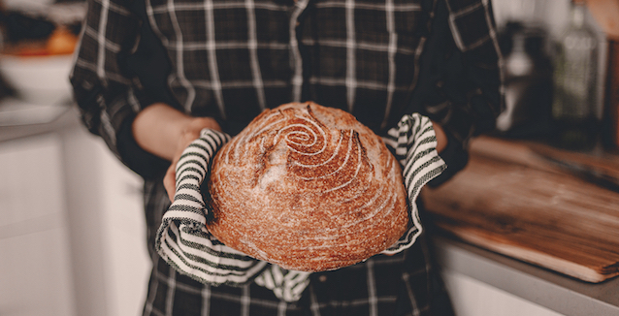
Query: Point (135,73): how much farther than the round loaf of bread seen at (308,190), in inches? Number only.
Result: 11.4
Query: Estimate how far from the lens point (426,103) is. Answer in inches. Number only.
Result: 38.1
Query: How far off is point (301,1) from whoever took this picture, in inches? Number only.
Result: 34.0
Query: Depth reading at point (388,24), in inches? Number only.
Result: 34.9
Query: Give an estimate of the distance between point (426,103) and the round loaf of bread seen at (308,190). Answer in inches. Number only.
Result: 14.4
